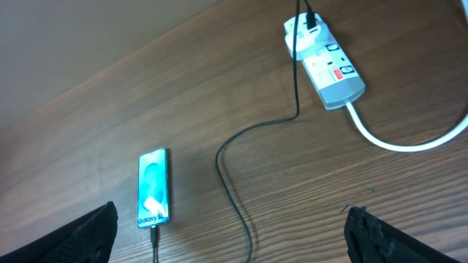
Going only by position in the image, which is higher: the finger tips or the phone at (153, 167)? In the image, the phone at (153, 167) appears higher than the finger tips.
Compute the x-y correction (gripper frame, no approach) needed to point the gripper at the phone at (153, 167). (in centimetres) It's 15.6 cm left and 18.9 cm down.
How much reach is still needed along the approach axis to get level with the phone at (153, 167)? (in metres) 0.322 m or so.
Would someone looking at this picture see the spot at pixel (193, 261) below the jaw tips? Yes.
